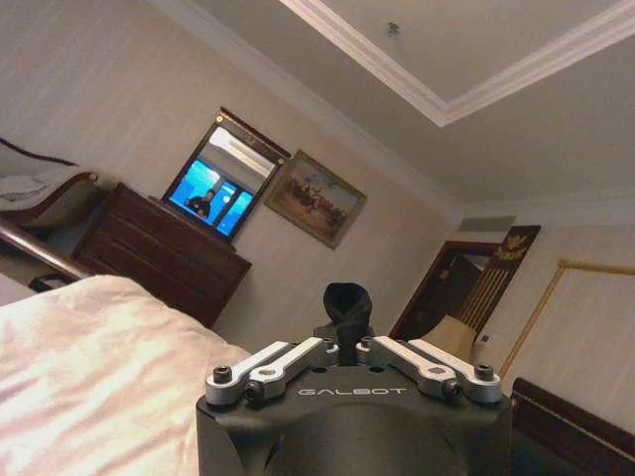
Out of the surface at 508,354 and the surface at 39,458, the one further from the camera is the surface at 508,354.
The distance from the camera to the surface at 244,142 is 3.4 metres.
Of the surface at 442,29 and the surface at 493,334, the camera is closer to the surface at 442,29.
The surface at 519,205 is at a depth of 3.2 metres.
